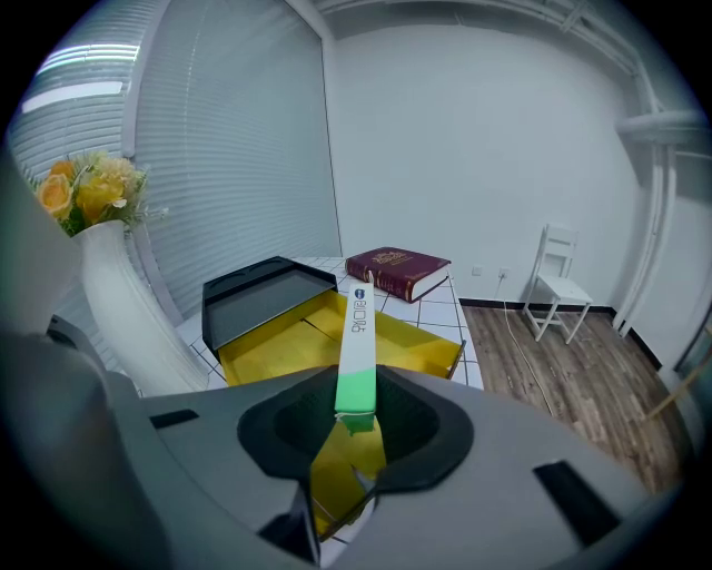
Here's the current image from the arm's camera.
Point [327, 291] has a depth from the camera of 26.8 cm.
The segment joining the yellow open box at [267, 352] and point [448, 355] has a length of 24.3 cm.
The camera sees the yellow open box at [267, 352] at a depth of 22.1 cm.
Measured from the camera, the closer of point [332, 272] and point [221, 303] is point [221, 303].
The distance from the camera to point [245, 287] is 29.5 cm.
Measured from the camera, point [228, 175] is 41.8 cm away.
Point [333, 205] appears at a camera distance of 111.9 cm.
